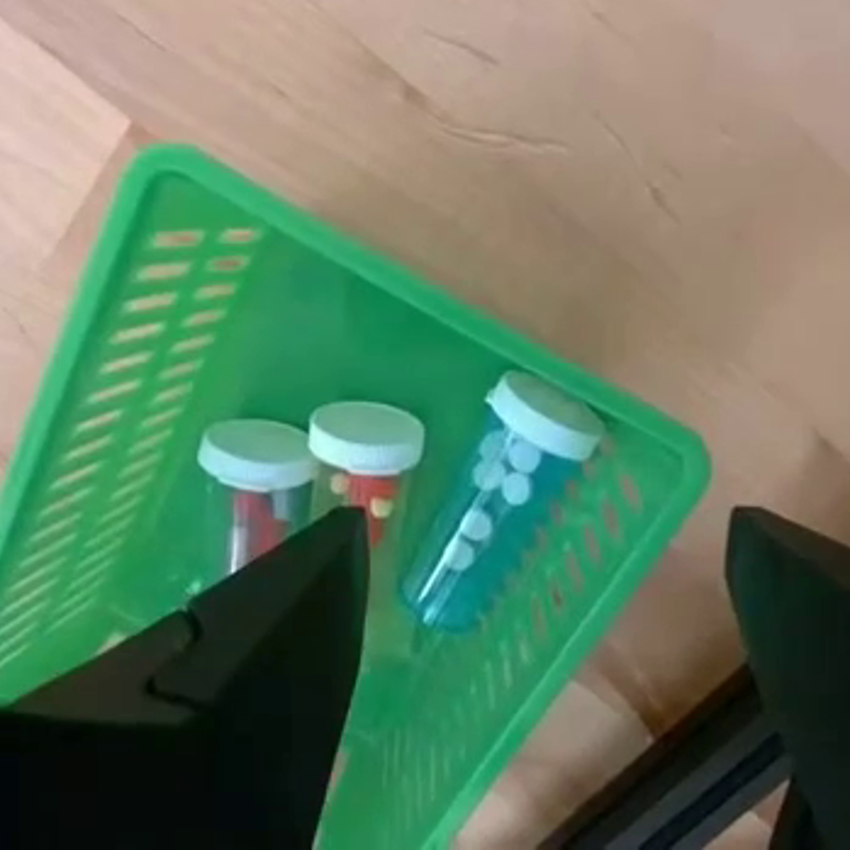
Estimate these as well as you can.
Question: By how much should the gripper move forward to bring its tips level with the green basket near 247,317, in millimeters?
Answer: ~92mm

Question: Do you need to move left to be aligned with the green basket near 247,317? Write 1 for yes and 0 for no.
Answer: 1

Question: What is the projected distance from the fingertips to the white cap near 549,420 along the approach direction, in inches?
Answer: ~2.5in

